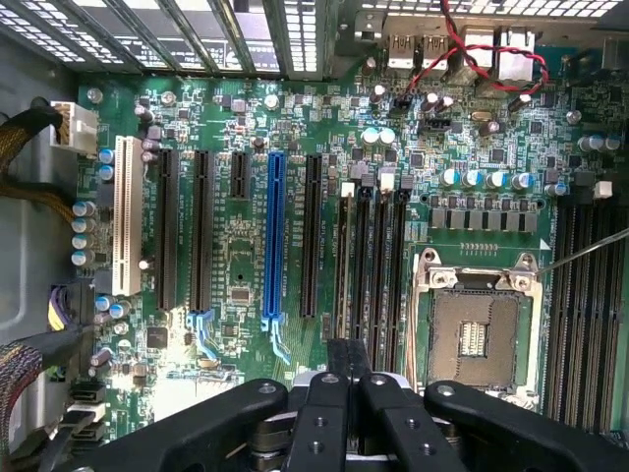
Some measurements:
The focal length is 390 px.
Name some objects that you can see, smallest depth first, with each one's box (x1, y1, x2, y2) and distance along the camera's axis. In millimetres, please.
1. white PCI slot: [112, 136, 143, 296], 202 mm
2. cylindrical capacitor: [507, 94, 532, 113], 204 mm
3. cylindrical capacitor: [134, 105, 154, 122], 204 mm
4. cylindrical capacitor: [420, 92, 438, 112], 205 mm
5. cylindrical capacitor: [479, 121, 500, 137], 206 mm
6. cylindrical capacitor: [72, 201, 96, 217], 209 mm
7. black PCIe slot: [154, 149, 180, 311], 210 mm
8. cylindrical capacitor: [71, 217, 96, 233], 210 mm
9. black PCIe slot: [190, 150, 214, 312], 210 mm
10. cylindrical capacitor: [511, 172, 534, 190], 210 mm
11. cylindrical capacitor: [486, 171, 507, 189], 211 mm
12. cylindrical capacitor: [439, 168, 458, 187], 211 mm
13. cylindrical capacitor: [461, 170, 482, 187], 211 mm
14. cylindrical capacitor: [544, 183, 567, 197], 211 mm
15. cylindrical capacitor: [71, 250, 95, 266], 212 mm
16. blue PCIe slot: [261, 151, 290, 364], 212 mm
17. black PCIe slot: [300, 153, 322, 318], 212 mm
18. cylindrical capacitor: [578, 135, 604, 152], 213 mm
19. cylindrical capacitor: [109, 300, 132, 320], 213 mm
20. cylindrical capacitor: [89, 347, 113, 367], 216 mm

